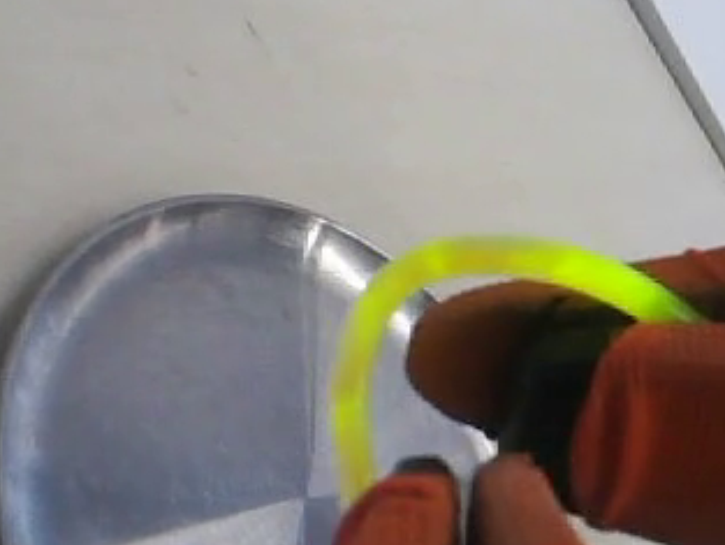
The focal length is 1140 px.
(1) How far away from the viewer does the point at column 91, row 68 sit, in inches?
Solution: about 20.3 in
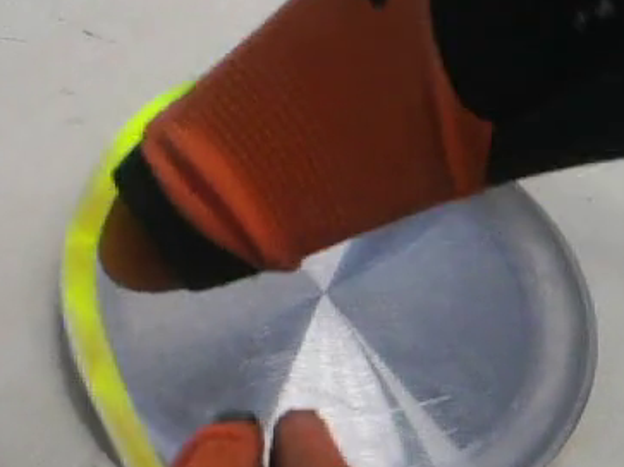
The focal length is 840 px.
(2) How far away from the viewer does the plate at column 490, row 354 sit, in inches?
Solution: about 16.8 in
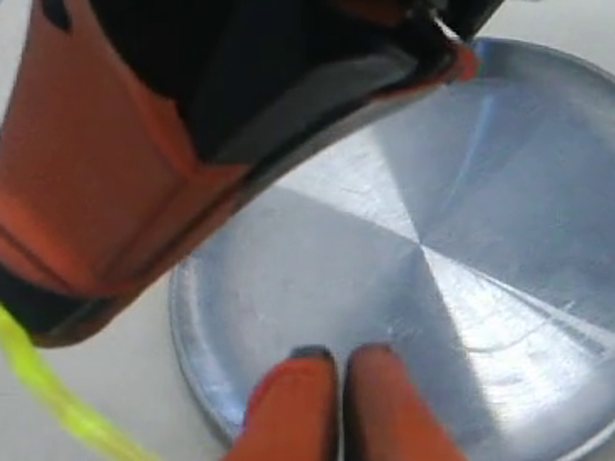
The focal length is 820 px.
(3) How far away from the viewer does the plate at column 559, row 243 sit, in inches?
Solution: about 15.6 in
